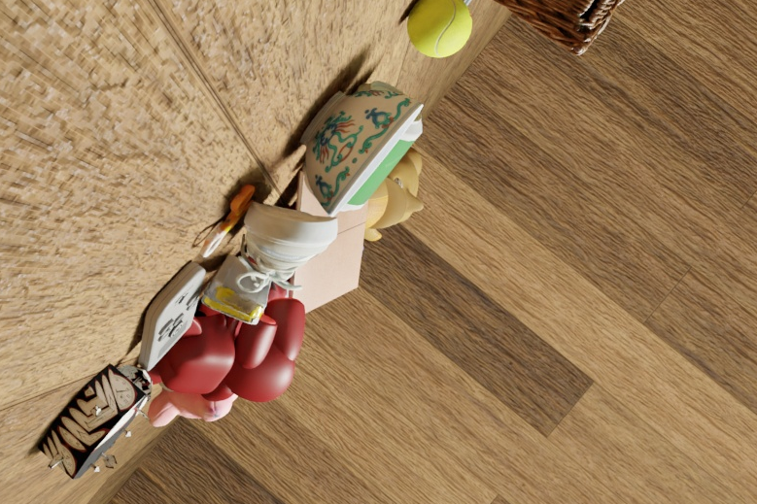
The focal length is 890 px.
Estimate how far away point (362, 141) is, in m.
0.977
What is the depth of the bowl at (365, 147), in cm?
89.9
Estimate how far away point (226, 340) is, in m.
1.159
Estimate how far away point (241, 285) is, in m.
0.960
